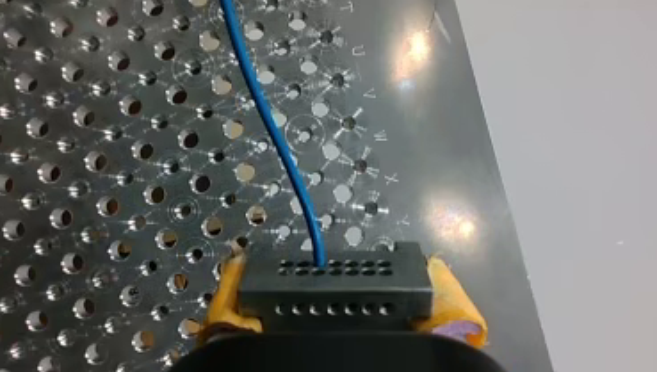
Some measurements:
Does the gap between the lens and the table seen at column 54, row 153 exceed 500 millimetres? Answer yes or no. No
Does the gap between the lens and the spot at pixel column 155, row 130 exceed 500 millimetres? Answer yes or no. No
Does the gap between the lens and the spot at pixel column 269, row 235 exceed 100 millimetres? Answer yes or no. Yes
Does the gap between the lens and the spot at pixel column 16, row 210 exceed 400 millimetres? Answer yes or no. No
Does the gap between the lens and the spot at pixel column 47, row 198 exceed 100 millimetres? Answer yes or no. Yes
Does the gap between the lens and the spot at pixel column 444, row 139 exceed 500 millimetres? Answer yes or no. No
